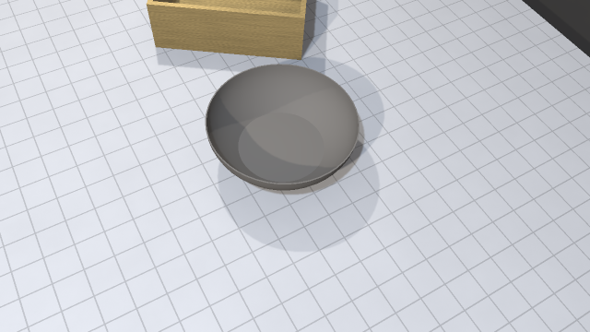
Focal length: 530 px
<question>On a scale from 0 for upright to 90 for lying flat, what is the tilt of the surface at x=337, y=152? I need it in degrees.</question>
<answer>43</answer>
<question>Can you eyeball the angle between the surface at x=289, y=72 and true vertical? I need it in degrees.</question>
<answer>14</answer>
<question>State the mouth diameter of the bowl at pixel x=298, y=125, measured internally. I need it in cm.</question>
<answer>13.6</answer>
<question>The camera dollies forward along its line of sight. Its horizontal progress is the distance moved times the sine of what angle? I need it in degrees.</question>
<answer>34</answer>
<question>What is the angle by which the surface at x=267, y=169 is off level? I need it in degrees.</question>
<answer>0</answer>
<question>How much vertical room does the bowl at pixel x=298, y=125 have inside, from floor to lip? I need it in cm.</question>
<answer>4.0</answer>
